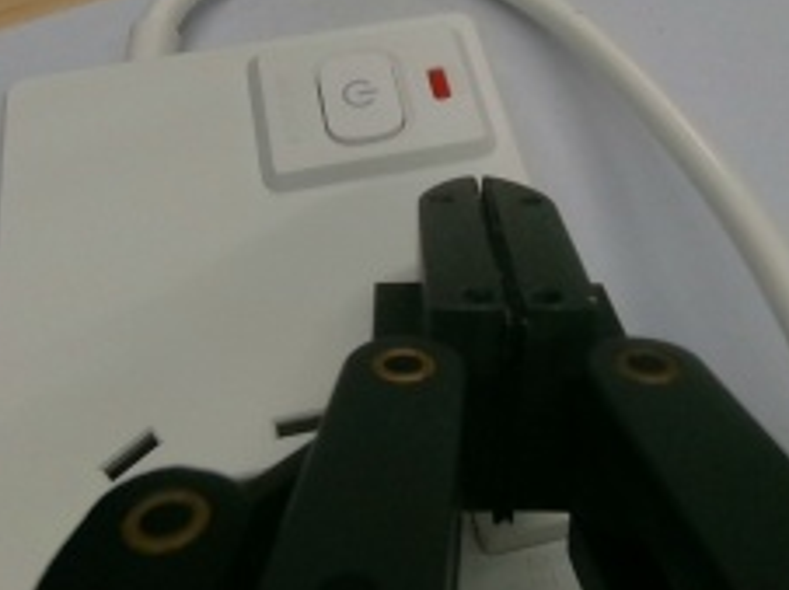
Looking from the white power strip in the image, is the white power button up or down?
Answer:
up
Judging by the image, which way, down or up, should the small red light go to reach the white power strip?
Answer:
down
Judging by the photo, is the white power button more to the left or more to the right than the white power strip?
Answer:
right
